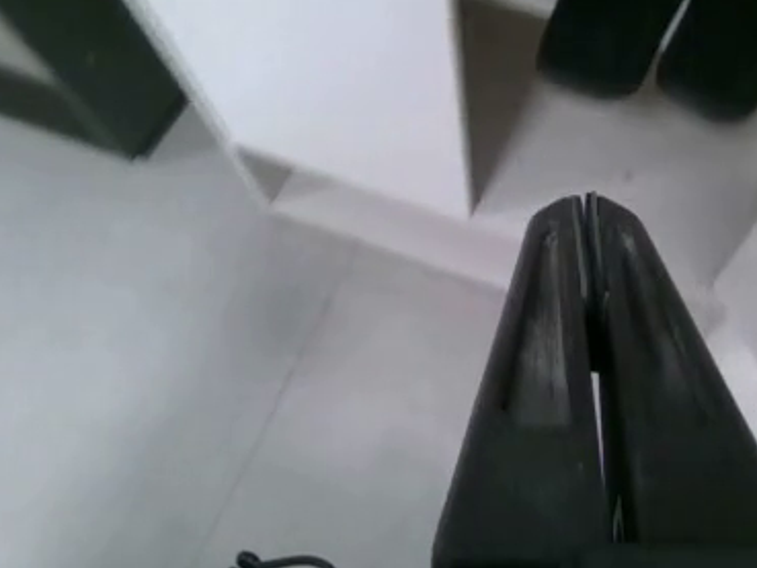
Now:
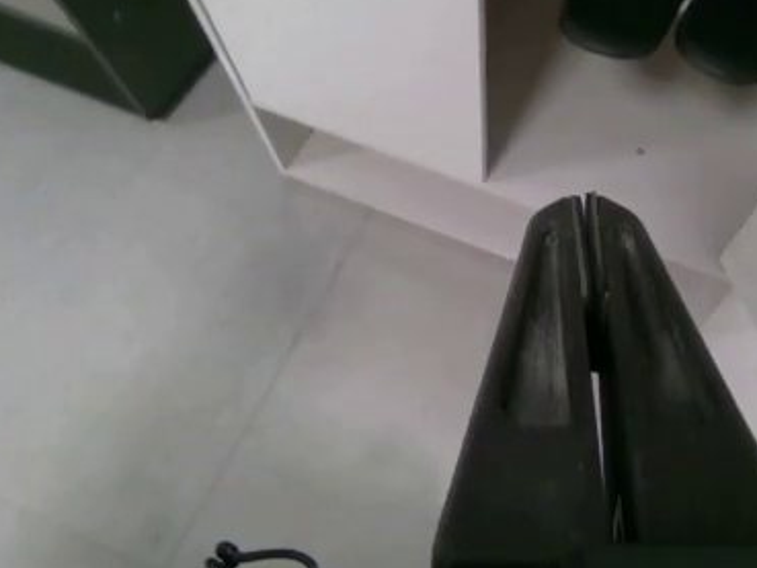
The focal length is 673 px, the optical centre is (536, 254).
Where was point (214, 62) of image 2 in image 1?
[189, 103]
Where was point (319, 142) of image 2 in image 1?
[301, 179]
